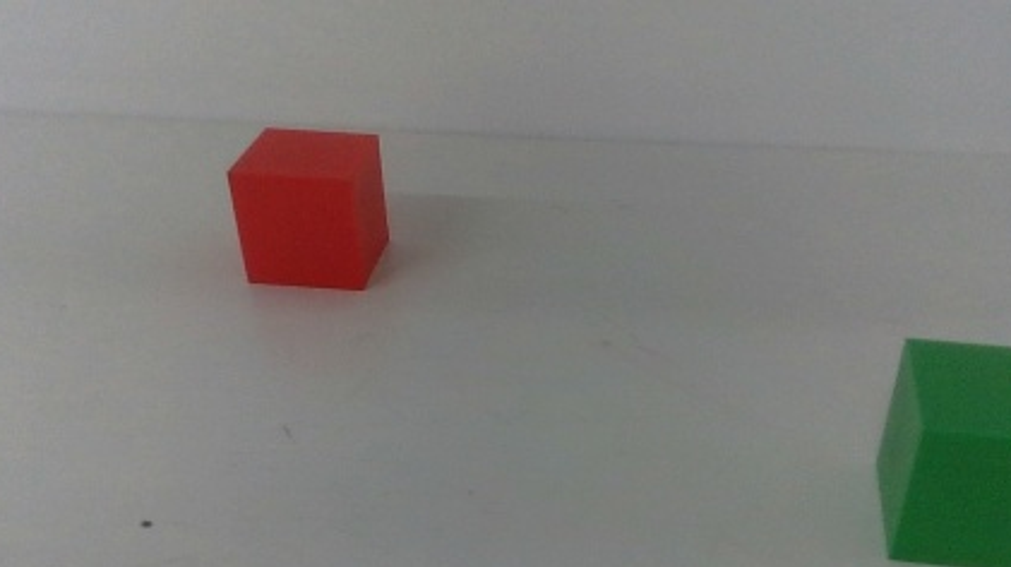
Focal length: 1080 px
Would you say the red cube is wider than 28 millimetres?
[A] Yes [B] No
[A] Yes

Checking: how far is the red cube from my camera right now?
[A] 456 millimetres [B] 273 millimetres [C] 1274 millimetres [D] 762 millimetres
[A] 456 millimetres

